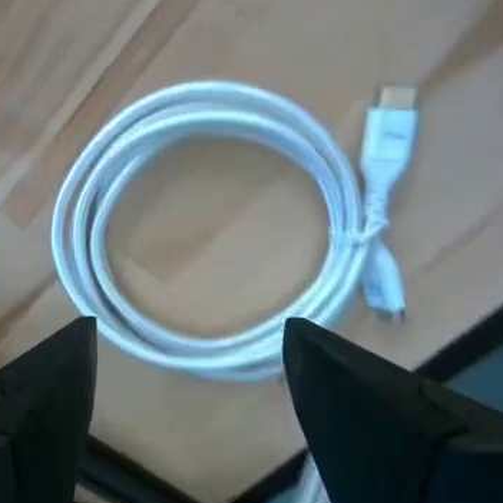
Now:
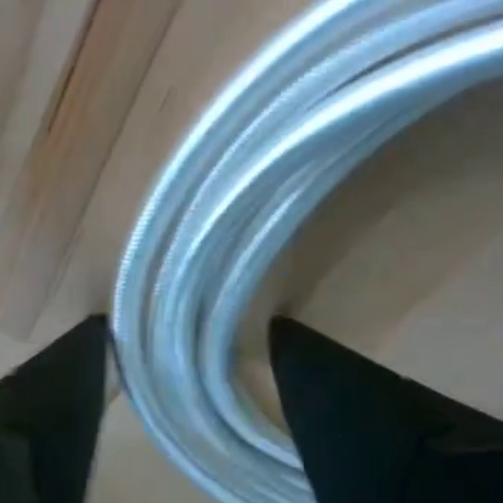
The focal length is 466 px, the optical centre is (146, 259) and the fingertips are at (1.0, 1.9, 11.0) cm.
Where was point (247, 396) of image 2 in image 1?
[115, 282]
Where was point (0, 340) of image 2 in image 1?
[11, 227]
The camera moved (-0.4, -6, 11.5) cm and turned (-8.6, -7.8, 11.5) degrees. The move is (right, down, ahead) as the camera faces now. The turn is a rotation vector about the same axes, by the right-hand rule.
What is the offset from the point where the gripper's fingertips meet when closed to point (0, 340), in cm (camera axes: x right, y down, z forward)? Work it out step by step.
Match in image 1: (11, 227)
Lens distortion: small
Without the rotation = (11, 227) rotated by (8.6, 7.8, -11.5) degrees = (65, 179)
Parallax in y = 179 - 340 = -161 px
Pixels from centre = 179 - 259 = -80 px
Depth = (focal length × move down - pixels from centre × move ahead) / parallax = (466 × (-6) - (-80) × 11.5) / (-161) = (-2796 - (-920)) / (-161) = -1876 / (-161) = 11.7 cm
Right of the camera = (x - centre x) × depth / focal length = (0 - 146) × 11.7 / 466 = -3.7 cm
Down from the camera = (y - centre y) × depth / focal length = (340 - 259) × 11.7 / 466 = 2.0 cm
Offset = (right, down, depth) - fingertips = (-3.7, 2.0, 11.7) - (1.0, 1.9, 11.0) = (-4.7, 0.1, 0.7) cm
Would closing now pinch that exact spot? maybe
